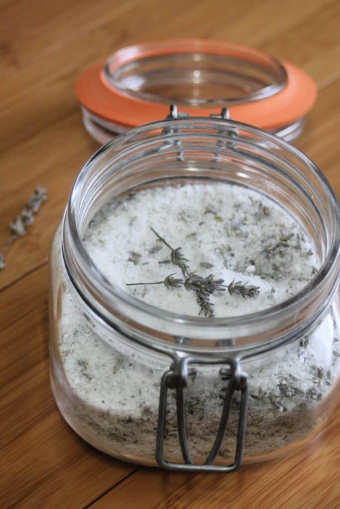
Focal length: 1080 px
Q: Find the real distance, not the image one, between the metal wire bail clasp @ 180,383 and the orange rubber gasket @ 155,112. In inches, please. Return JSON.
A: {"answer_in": 6.9}
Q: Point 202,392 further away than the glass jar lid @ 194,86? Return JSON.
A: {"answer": false}
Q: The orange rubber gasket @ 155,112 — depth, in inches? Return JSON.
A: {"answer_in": 18.5}
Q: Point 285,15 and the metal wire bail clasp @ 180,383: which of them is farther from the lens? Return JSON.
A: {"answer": "point 285,15"}
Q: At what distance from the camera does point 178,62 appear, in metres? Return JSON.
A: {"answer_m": 0.536}
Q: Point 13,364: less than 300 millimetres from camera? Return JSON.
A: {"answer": false}
